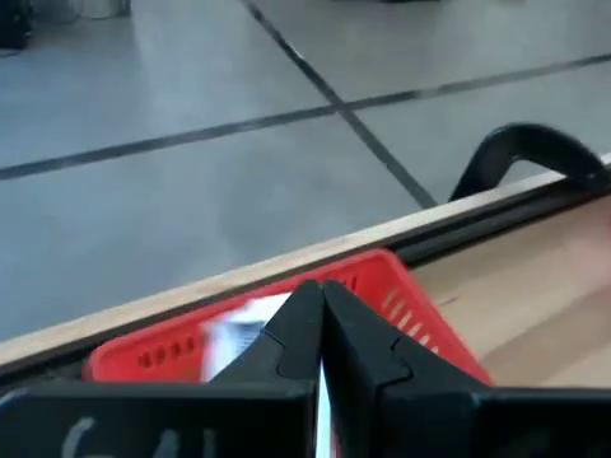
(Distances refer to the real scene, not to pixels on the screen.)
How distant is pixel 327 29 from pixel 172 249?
1.751m

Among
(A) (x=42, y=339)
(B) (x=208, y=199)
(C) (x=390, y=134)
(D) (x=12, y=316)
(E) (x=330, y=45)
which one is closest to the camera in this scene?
(A) (x=42, y=339)

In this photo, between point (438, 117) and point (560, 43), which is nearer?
point (438, 117)

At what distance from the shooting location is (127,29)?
2144mm

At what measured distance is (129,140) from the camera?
62.41 inches

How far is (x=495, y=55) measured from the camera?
232.9cm

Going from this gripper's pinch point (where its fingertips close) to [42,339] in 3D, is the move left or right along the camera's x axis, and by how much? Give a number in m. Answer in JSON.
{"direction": "left", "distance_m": 0.127}

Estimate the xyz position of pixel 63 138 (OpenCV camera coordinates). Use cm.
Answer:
(-94.6, -35.5, 156.1)

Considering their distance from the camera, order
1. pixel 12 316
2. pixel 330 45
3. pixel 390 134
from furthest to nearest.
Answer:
pixel 330 45 → pixel 390 134 → pixel 12 316

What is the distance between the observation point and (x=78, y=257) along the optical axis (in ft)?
3.978

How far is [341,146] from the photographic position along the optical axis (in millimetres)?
1667

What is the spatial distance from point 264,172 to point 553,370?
1372 millimetres

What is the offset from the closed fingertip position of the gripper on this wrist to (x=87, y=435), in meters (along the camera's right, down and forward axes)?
(-0.024, -0.003, -0.076)

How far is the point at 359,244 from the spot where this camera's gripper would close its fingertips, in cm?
13.3

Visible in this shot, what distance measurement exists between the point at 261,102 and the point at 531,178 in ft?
5.389

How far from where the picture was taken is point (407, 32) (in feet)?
7.985

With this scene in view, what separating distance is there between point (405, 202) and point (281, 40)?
1.318m

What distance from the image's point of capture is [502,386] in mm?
211

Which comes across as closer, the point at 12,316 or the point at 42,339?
the point at 42,339

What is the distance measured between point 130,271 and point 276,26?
5.862 ft

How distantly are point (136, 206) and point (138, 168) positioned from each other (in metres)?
0.194

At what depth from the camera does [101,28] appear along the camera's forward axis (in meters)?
2.127

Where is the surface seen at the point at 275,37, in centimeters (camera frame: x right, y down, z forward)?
(-16.7, -105.0, 225.9)

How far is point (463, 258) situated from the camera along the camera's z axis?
0.260 metres

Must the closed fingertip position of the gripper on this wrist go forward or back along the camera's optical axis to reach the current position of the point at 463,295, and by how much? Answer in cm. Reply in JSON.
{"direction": "forward", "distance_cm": 13.2}

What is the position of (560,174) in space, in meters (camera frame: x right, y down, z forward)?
(0.189, -0.040, 0.313)

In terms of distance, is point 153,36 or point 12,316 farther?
point 153,36
